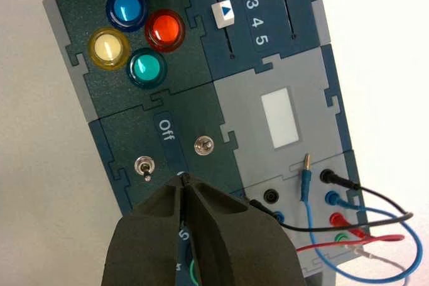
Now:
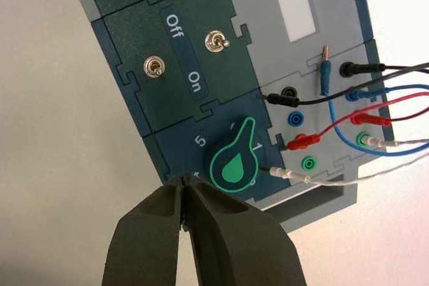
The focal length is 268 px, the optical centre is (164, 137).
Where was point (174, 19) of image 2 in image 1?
[166, 123]
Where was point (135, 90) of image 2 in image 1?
[125, 185]
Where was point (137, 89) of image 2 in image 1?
[127, 184]
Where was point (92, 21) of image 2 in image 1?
[89, 122]
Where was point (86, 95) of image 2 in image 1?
[80, 167]
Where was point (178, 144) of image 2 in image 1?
hidden
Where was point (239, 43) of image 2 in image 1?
[226, 148]
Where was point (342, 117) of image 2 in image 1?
[320, 219]
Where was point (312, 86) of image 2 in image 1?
[293, 190]
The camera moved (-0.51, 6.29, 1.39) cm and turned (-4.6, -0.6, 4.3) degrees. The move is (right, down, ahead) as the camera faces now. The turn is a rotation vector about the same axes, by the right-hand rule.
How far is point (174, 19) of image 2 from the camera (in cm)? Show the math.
Same point in image 1: (166, 123)
Lens distortion: small
Corrected for the turn = (166, 123) rotated by (4.6, 0.6, -4.3) degrees = (167, 101)
Disparity in y = 101 - 19 = 82 px
Pixels from centre = 101 - 137 = -36 px
Depth = (focal length * move down - pixels from centre * move ahead) / disparity = (268 * 6.29 - (-36) * 1.39) / 82 = (1685.72 - (-50.04)) / 82 = 1735.76 / 82 = 21.2 cm
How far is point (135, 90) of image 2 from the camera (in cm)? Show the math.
Same point in image 1: (125, 185)
Lens distortion: small
Corrected for the turn = (125, 185) rotated by (4.6, 0.6, -4.3) degrees = (131, 166)
Disparity in y = 166 - 90 = 76 px
Pixels from centre = 166 - 137 = 29 px
Depth = (focal length * move down - pixels from centre * move ahead) / disparity = (268 * 6.29 - 29 * 1.39) / 76 = (1685.72 - 40.31) / 76 = 1645.41 / 76 = 21.7 cm
